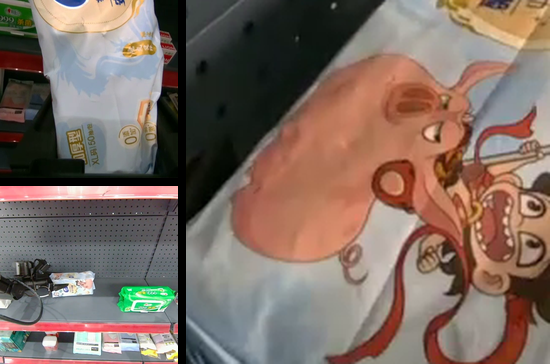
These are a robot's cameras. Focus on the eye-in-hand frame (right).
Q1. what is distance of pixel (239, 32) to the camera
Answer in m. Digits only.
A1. 0.209

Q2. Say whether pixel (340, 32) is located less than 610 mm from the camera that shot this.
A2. Yes.

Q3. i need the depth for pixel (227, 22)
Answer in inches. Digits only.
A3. 8.0

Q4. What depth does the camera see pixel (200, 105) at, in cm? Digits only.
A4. 20.9

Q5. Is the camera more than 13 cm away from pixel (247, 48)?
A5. Yes.

